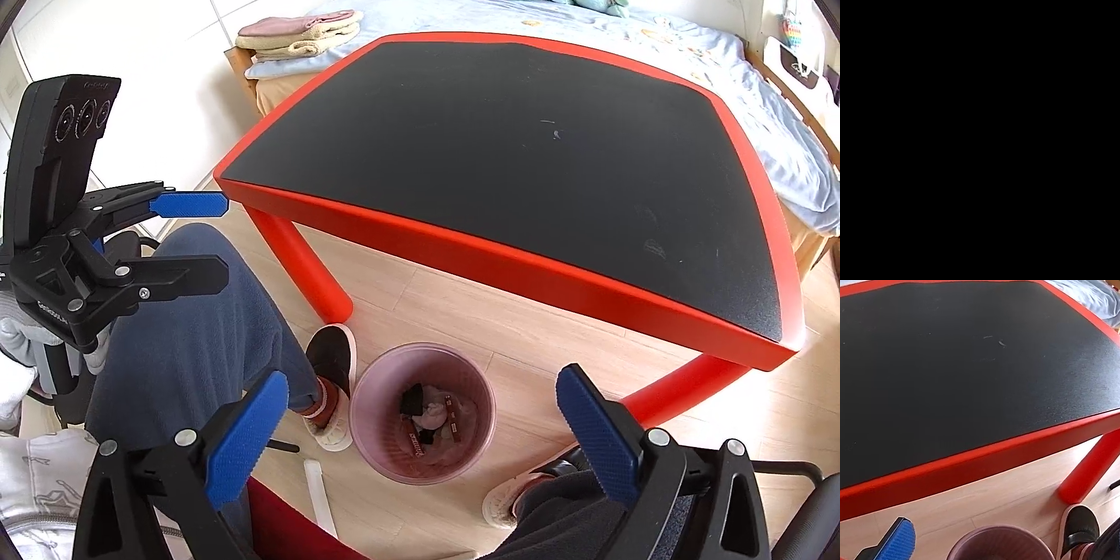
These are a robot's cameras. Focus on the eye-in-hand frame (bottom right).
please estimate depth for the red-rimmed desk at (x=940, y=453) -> 22.4 centimetres
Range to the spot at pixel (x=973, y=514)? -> 66.1 centimetres
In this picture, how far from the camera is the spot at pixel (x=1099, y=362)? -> 37.5 centimetres
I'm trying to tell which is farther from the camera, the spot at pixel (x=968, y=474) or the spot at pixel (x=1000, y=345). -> the spot at pixel (x=1000, y=345)
